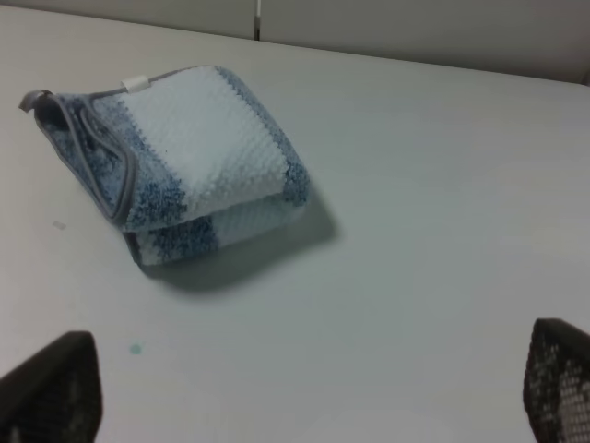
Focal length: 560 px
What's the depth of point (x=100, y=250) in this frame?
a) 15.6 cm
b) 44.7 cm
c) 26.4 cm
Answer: b
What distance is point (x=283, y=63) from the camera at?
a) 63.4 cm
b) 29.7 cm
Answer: a
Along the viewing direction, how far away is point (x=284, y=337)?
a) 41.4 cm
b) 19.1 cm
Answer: a
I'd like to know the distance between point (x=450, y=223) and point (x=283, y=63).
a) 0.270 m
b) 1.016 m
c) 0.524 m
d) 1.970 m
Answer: a
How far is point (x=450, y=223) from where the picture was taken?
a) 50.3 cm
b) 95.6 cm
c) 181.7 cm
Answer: a
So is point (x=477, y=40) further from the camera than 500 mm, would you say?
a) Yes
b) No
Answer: a
